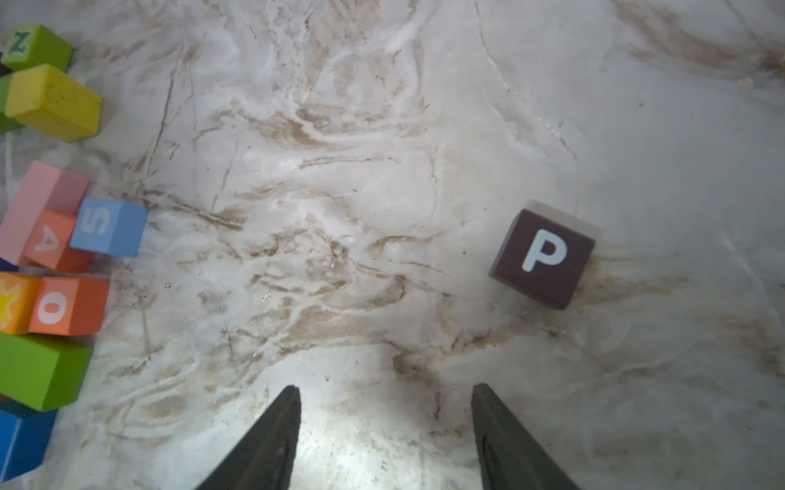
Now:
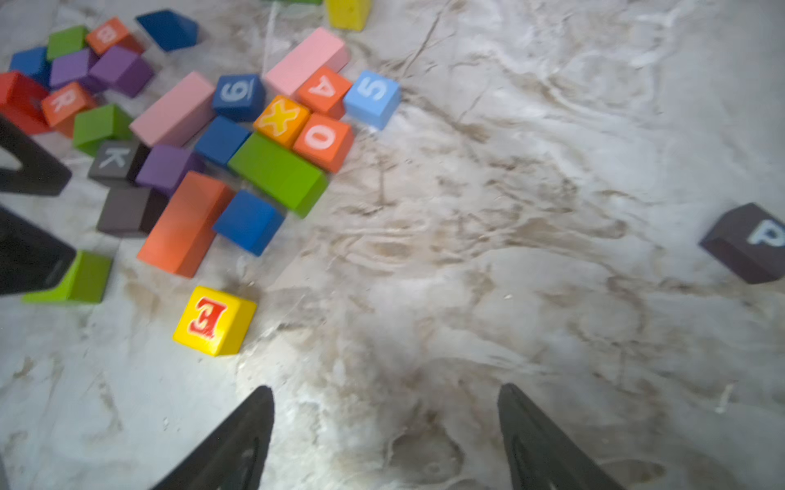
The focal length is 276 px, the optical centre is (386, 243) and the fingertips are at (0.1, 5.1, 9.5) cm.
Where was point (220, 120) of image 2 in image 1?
out of view
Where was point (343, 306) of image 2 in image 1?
out of view
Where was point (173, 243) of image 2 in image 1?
out of view
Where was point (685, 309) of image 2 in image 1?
[484, 367]
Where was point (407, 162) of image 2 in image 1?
[166, 287]
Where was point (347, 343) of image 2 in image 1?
out of view
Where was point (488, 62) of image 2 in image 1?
[232, 117]
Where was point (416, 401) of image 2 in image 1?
out of view
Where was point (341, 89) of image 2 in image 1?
[64, 234]
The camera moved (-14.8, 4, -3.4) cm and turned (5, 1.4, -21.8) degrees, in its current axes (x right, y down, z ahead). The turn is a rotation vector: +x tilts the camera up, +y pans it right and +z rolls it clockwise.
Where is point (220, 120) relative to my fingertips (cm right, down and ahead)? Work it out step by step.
Same point in image 1: out of view, so can't triangulate
Estimated depth ≈ 19.2 cm
Right of the camera ≈ -11.6 cm
Down from the camera ≈ -8.0 cm
From the fingertips = (right, down, depth) - fingertips = (-11.6, -8.0, 19.2) - (0.1, 5.1, 9.5) = (-11.7, -13.1, 9.7) cm
If I closed now, would that point be between the fingertips? no
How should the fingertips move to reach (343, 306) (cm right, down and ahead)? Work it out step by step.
Same point in image 1: out of view, so can't triangulate
Estimated depth ≈ 16.3 cm
Right of the camera ≈ -2.5 cm
Down from the camera ≈ 3.5 cm
From the fingertips = (right, down, depth) - fingertips = (-2.5, 3.5, 16.3) - (0.1, 5.1, 9.5) = (-2.6, -1.6, 6.8) cm
If I closed now, would that point be between the fingertips? no
